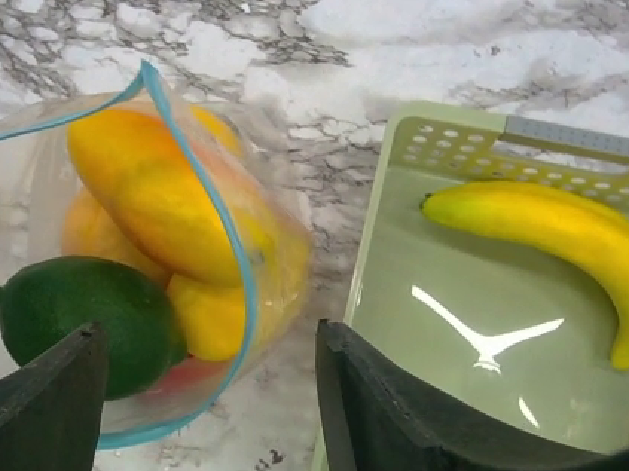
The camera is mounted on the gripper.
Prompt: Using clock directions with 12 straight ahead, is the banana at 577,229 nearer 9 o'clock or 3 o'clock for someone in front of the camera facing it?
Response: 9 o'clock

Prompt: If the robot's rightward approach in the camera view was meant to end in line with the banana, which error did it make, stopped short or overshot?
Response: Stopped short

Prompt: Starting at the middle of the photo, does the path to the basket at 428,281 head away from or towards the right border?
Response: Towards

